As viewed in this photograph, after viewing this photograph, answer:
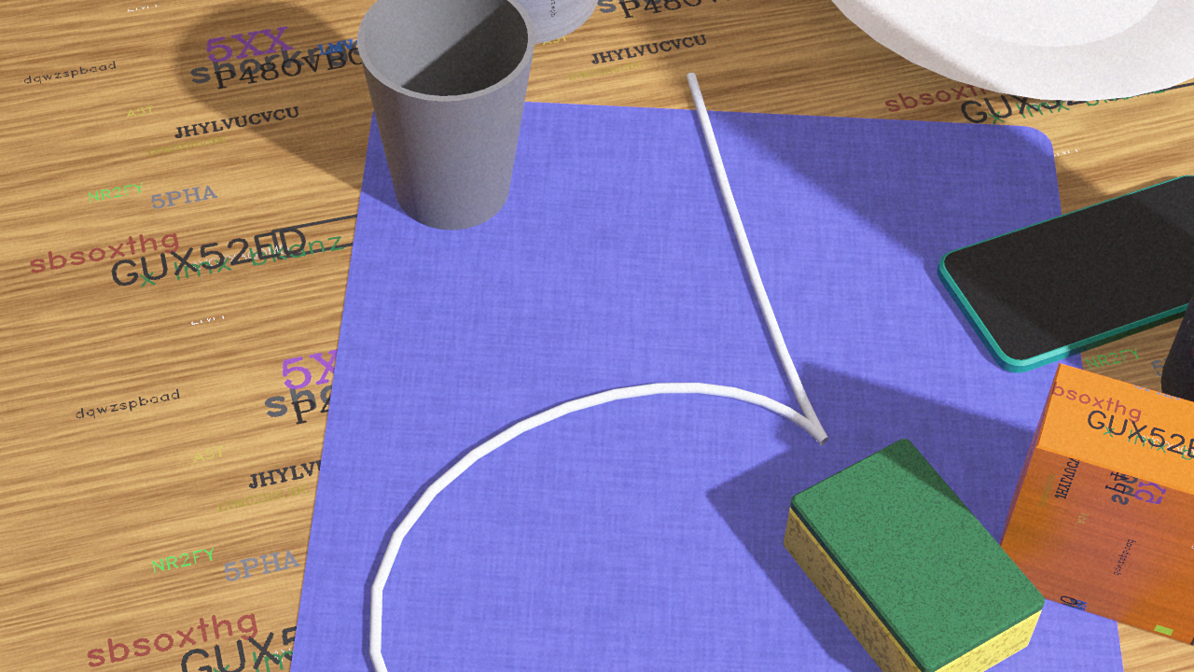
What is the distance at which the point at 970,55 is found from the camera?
979 mm

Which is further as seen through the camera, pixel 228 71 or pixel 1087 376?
pixel 228 71

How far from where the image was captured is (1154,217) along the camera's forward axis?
92.3cm

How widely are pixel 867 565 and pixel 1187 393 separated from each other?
0.560ft

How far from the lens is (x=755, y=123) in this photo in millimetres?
963

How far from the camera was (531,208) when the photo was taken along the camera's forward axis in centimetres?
92.6

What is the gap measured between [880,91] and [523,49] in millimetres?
199

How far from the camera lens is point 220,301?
88.8 cm

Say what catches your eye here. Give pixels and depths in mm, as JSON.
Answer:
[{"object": "cup", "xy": [448, 134], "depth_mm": 856}]

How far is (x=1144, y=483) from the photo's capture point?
2.402 feet

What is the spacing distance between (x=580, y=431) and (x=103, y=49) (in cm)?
31.9

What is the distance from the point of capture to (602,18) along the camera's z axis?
3.297ft

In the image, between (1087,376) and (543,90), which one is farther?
(543,90)

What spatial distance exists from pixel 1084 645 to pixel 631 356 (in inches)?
8.77

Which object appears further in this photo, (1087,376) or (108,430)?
(108,430)

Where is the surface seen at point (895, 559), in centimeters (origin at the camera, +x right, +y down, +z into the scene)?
(11.4, 8.5, 77.6)

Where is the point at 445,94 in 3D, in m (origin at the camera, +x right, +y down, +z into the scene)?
(-0.069, -0.109, 0.923)

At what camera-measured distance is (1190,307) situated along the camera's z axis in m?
0.838
